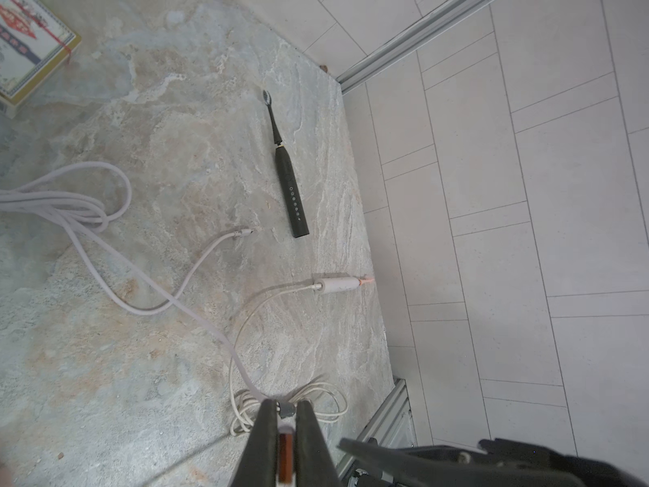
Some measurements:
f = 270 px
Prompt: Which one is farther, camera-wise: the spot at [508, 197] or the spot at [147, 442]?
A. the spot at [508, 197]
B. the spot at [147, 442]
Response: A

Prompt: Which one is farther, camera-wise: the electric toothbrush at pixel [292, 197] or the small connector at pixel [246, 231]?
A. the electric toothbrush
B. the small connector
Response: A

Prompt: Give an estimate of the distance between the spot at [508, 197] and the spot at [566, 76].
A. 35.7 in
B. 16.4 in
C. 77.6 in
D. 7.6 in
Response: D

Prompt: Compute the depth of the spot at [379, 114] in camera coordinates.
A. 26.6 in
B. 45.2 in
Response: A

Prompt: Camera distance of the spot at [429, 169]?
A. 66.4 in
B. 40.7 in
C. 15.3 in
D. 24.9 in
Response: D

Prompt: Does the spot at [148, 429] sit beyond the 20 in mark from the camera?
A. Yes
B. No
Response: B

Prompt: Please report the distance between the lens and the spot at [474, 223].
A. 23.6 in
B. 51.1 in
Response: A

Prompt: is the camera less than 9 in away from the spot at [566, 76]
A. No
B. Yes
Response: A

